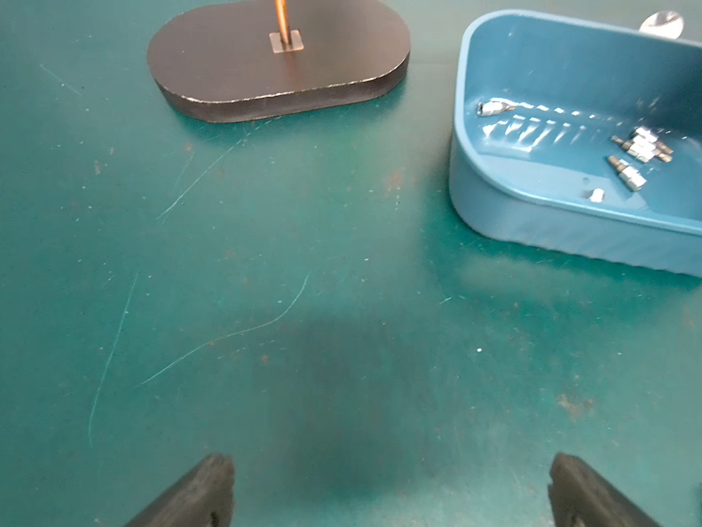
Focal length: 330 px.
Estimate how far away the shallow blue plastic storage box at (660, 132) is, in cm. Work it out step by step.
Real span ≈ 15.6 cm
Edges: (638, 266), (677, 38)
Span in the image = √((677 − 638)² + (266 − 38)²) = 231 px
Depth = focal length × real span ÷ span in the image = 330 × 15.6 ÷ 231 = 22.3 cm
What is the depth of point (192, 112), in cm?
25.5
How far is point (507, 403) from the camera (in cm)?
19.6
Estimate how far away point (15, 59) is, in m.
0.273
